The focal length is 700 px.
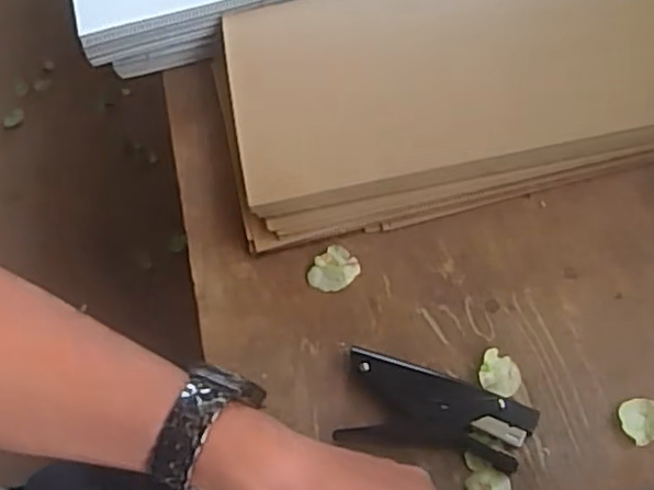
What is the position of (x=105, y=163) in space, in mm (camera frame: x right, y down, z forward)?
(-470, -171, 1577)

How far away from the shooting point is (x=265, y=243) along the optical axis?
60.5cm

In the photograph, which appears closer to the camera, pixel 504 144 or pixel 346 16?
pixel 504 144

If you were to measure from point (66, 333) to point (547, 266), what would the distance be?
39.3 cm

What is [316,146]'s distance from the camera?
60.0 centimetres

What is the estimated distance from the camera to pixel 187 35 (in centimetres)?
68.1

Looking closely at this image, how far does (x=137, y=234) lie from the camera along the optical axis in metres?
1.538

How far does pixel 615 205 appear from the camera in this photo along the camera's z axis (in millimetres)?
587

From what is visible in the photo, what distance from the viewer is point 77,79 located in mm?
1630

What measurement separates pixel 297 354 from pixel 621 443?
266 millimetres

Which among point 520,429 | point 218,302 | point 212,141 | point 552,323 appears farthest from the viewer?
point 212,141

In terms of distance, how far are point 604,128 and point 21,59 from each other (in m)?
1.489

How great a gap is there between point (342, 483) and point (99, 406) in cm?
11.6

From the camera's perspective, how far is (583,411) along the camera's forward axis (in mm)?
520

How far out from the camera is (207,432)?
317mm

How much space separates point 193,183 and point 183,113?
0.081 metres

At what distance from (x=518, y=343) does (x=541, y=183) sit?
0.480 feet

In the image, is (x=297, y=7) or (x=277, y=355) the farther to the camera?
(x=297, y=7)

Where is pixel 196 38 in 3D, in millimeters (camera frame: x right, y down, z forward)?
(-120, -192, 686)

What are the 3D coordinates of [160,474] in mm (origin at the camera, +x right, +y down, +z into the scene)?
(-75, 105, 322)

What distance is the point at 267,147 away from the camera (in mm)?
603

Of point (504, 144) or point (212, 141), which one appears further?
point (212, 141)

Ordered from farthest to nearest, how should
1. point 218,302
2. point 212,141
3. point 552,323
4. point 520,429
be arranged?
point 212,141
point 218,302
point 552,323
point 520,429
